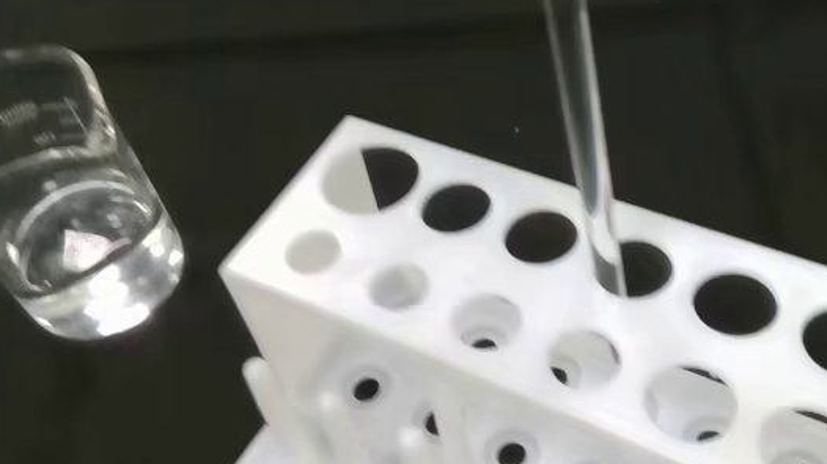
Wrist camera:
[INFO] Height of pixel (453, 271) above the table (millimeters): 87
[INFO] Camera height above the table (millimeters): 307
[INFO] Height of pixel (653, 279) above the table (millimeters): 77
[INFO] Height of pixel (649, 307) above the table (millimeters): 87
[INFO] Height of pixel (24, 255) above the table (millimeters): 47
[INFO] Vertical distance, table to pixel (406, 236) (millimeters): 87
